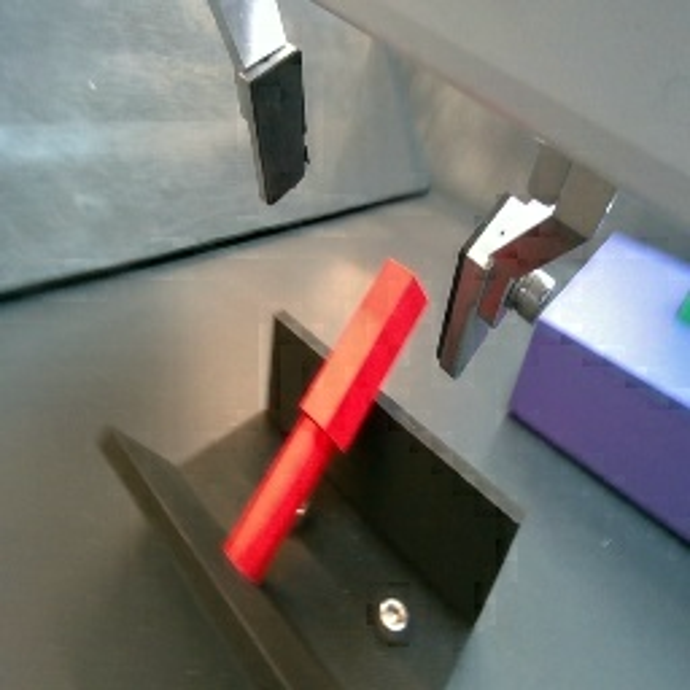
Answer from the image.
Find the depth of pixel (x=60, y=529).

15.8cm, roughly.

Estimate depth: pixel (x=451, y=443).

Roughly 23.6cm from the viewpoint.

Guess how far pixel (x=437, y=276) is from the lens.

I'd say 39.3cm.

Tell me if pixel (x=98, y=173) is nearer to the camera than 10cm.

No.

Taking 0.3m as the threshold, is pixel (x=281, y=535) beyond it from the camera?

No.

